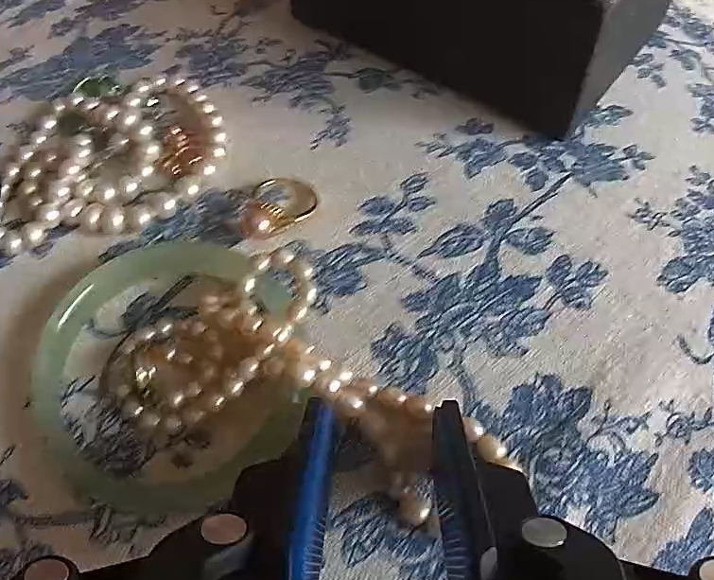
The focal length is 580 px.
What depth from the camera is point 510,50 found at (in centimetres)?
16.9

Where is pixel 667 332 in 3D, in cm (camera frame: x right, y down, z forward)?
(8.5, 1.2, 14.5)

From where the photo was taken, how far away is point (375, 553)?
0.379ft

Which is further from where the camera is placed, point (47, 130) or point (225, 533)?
point (47, 130)

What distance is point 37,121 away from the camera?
194 mm

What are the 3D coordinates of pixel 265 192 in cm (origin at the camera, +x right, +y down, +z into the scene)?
(-2.8, -2.9, 17.2)

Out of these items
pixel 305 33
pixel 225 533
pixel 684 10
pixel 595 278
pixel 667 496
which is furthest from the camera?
pixel 684 10

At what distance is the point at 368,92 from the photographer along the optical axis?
0.20 m

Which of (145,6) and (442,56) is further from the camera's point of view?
(145,6)

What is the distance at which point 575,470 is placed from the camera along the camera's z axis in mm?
125

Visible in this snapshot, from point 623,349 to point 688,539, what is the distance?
53 mm

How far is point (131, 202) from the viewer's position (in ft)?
0.55

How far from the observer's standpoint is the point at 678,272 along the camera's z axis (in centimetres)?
15.6

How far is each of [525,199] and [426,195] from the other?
1.19 inches

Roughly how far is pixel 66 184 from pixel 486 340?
0.14 metres

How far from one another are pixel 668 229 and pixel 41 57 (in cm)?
26.3

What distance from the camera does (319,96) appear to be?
197 mm

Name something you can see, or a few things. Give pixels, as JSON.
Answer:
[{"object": "jade bangle", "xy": [77, 460]}, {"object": "small-bead pearl strand", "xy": [235, 348]}, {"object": "large pearl necklace", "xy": [103, 168]}, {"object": "gold ring", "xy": [278, 206]}]
